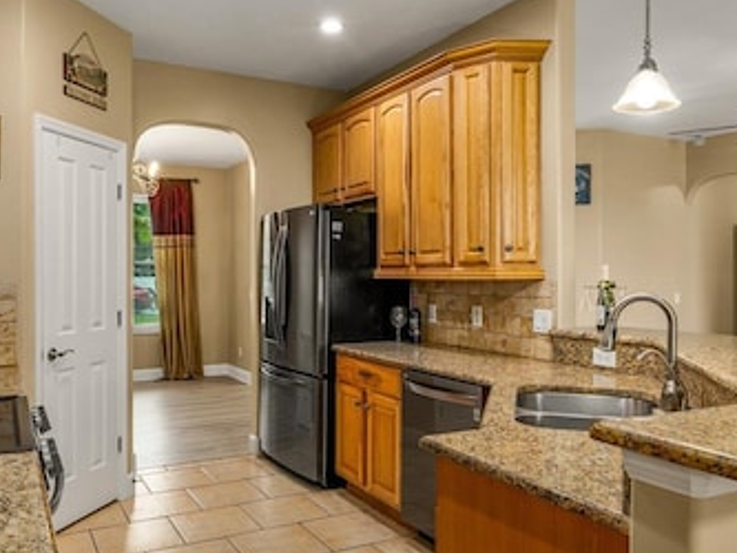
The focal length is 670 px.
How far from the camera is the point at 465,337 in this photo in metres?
3.97

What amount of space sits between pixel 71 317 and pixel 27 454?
6.61ft

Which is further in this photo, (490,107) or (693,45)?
(693,45)

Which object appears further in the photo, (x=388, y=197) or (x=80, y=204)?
(x=388, y=197)

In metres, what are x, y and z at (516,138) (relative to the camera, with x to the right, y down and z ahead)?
(0.72, -0.69, 3.34)

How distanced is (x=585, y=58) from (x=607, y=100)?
120 centimetres

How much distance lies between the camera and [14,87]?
302cm

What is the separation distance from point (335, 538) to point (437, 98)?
7.85 feet

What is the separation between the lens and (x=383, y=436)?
3.56 metres

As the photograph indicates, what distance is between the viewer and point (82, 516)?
3435 mm

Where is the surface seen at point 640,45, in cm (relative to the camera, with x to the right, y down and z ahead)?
(171, -147, 432)

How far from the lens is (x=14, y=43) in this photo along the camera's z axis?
9.89ft

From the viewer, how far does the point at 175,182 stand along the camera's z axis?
8.03 m

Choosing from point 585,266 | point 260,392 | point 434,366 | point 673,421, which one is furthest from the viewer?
point 585,266

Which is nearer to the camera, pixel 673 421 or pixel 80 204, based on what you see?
pixel 673 421

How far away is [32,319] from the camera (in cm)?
310

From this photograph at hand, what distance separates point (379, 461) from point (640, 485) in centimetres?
257

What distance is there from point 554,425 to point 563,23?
193cm

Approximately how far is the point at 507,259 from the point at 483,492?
1.94 metres

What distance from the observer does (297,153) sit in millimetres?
4889

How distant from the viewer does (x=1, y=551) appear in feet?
3.26

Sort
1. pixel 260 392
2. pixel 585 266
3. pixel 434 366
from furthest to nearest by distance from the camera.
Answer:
pixel 585 266 > pixel 260 392 > pixel 434 366

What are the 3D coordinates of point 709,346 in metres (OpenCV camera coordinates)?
(1.40, 0.29, 2.86)
